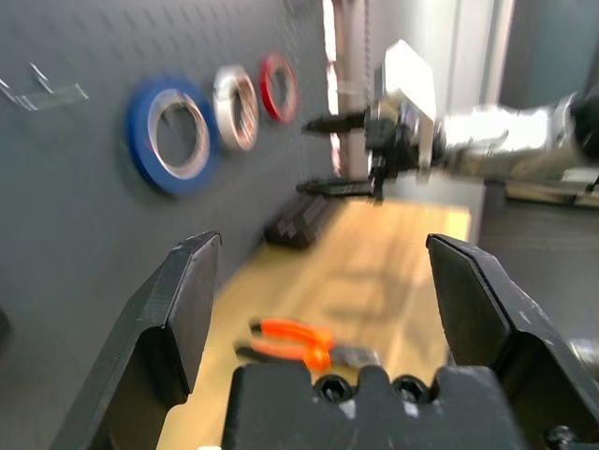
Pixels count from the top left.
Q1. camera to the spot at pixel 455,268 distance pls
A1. About 4.0 in.

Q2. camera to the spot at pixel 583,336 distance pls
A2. About 42.1 in.

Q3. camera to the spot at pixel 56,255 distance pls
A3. About 11.5 in.

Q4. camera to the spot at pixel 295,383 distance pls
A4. About 2.4 in.

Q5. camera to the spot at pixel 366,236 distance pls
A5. About 22.8 in.

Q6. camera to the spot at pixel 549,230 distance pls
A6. About 59.8 in.

